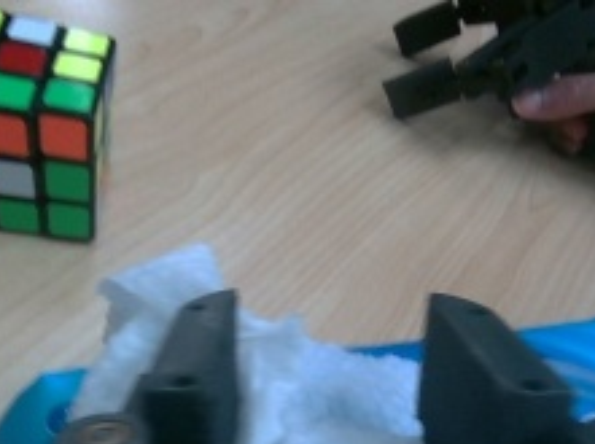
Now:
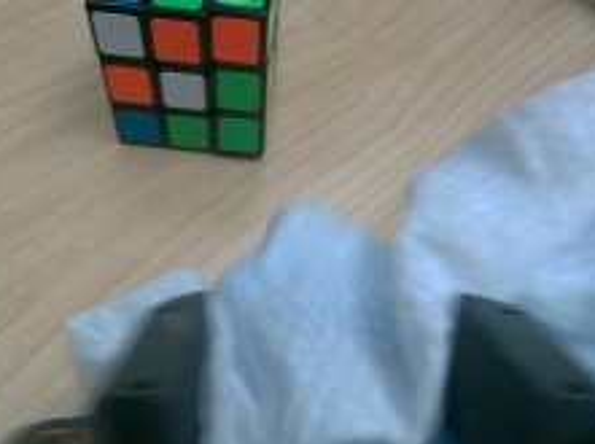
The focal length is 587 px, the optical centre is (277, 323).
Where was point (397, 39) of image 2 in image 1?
[223, 135]
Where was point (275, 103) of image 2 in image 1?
[107, 190]
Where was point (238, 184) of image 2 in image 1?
[69, 266]
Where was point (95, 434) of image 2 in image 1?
on the gripper
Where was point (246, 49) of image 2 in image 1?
[74, 146]
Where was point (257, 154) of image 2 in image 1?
[88, 239]
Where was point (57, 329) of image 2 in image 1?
out of view
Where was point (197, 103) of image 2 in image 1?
[26, 190]
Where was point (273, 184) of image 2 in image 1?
[105, 267]
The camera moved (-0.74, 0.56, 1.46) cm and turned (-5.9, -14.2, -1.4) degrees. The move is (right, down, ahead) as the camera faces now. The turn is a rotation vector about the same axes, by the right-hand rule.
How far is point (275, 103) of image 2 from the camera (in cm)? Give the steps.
Match in image 1: (107, 190)
Lens distortion: small
Corrected for the turn = (107, 190) rotated by (5.9, 14.2, 1.4) degrees = (258, 129)
Disparity in y = 129 - 103 = 26 px
Pixels from centre = 129 - 323 = -194 px
Depth = (focal length * move down - pixels from centre * move ahead) / disparity = (587 * 0.56 - (-194) * 1.46) / 26 = (328.72 - (-283.24)) / 26 = 611.96 / 26 = 23.5 cm
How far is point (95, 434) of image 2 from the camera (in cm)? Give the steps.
Match in image 1: it moves with the camera, so can't triangulate
Depth ~ 7.0 cm
